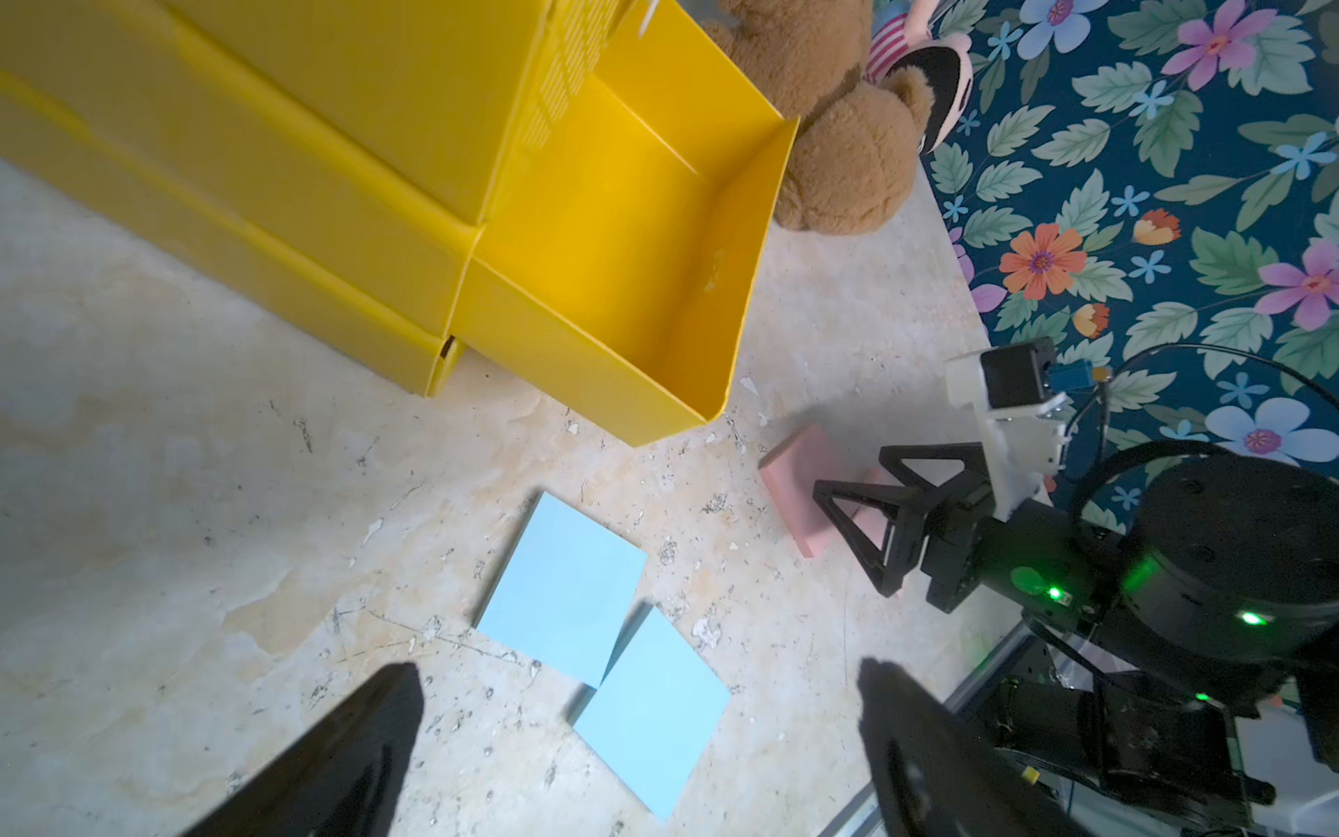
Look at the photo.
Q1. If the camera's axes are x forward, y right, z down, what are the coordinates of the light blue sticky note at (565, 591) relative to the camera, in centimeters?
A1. 26.3, -4.6, 8.9

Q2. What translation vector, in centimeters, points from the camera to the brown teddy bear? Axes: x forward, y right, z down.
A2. 37.3, 12.1, -28.3

